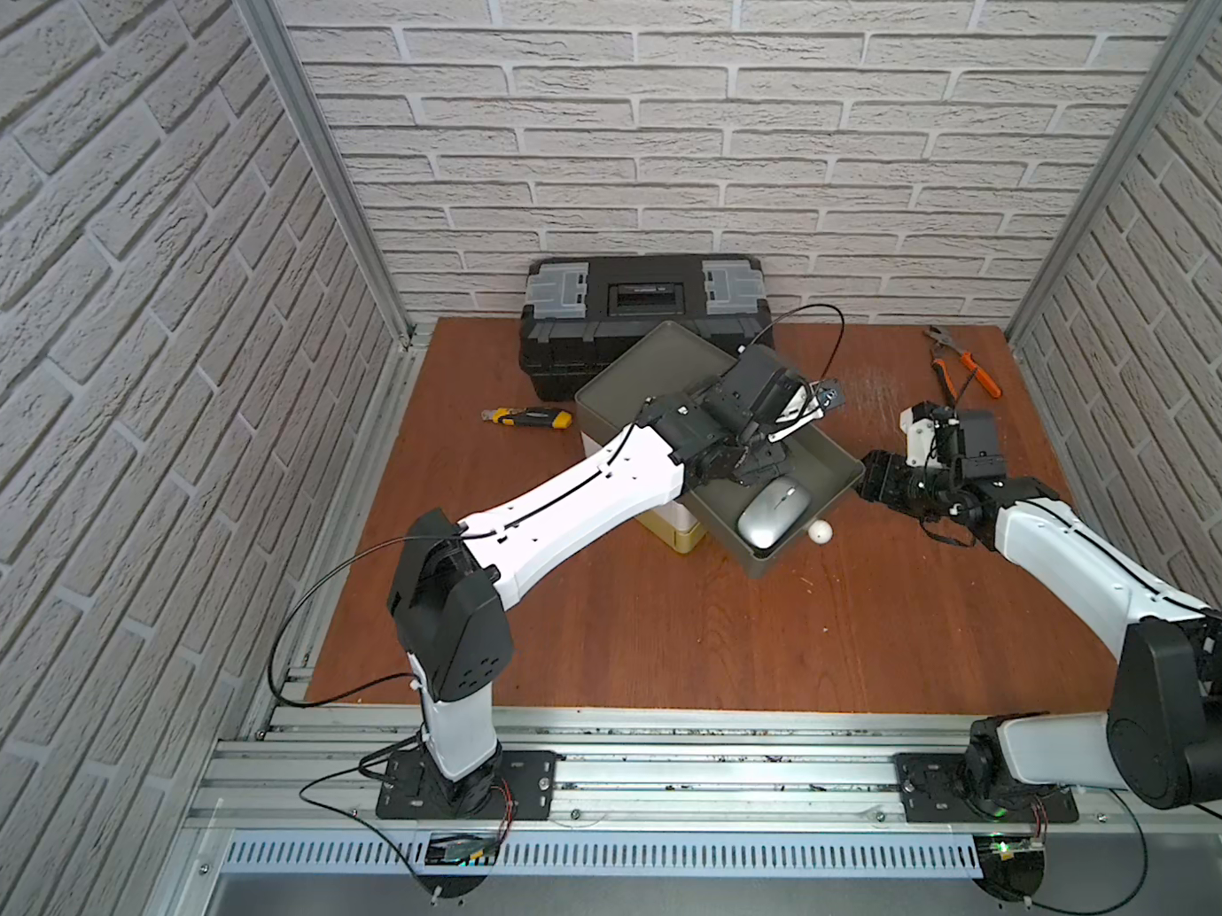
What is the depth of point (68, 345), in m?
0.569
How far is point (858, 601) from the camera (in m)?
0.904
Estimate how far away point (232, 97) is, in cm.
78.6
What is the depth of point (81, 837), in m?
0.601
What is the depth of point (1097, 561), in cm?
52.5
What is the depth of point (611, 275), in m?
1.073
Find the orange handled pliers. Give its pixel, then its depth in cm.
(939, 345), 120.7 cm
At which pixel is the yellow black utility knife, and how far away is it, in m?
(506, 415), 1.085 m
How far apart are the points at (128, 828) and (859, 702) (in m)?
0.811
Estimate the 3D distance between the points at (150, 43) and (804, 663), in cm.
102.8
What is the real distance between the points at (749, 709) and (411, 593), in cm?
51.4
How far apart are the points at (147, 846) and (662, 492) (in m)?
0.690
